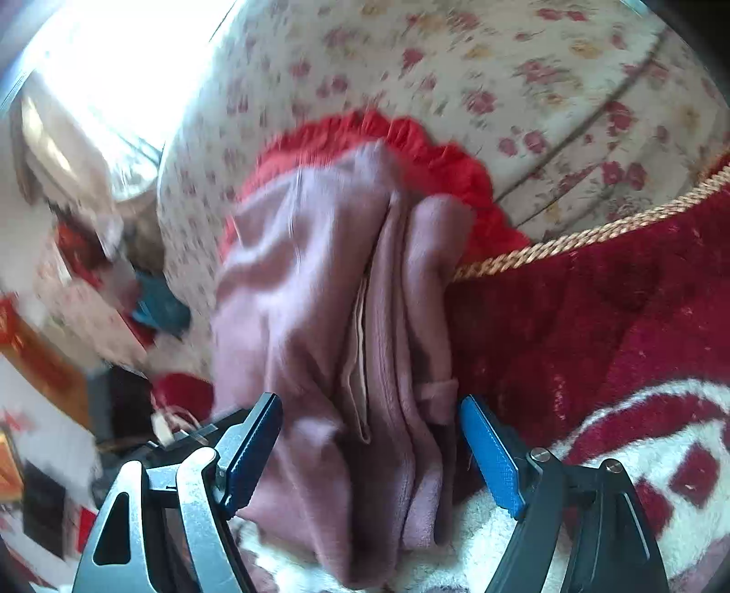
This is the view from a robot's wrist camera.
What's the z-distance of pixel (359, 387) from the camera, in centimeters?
About 12.7 cm.

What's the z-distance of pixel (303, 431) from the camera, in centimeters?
About 12.4 cm.

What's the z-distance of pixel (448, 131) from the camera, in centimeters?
About 19.2 cm.

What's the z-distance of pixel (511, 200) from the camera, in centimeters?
About 19.4 cm.

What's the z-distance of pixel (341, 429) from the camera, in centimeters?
About 12.1 cm.

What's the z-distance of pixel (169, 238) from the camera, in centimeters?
About 63.0 cm.

